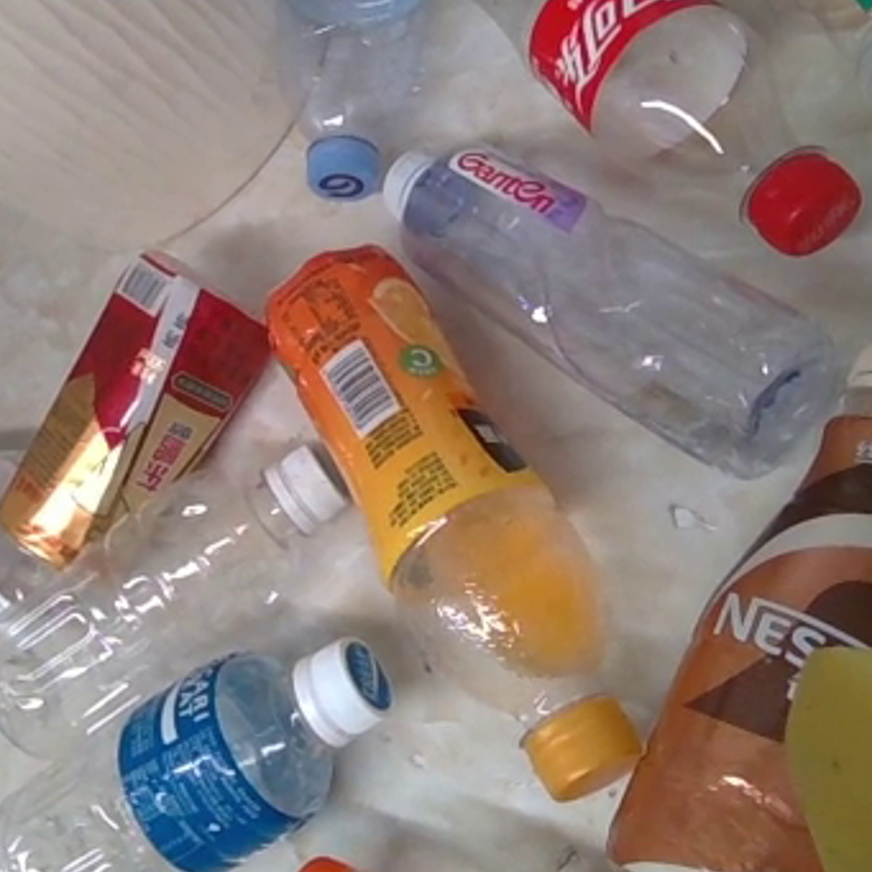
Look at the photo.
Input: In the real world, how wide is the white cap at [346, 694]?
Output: I'd estimate 0.031 m.
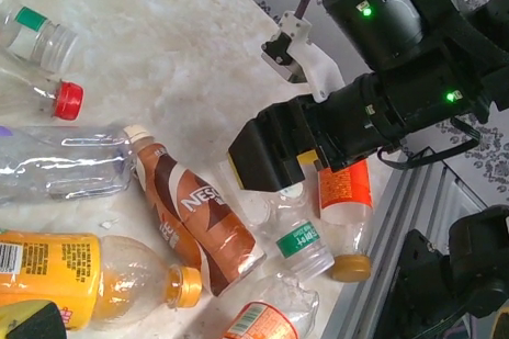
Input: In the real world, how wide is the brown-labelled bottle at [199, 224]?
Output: I'd estimate 0.050 m.
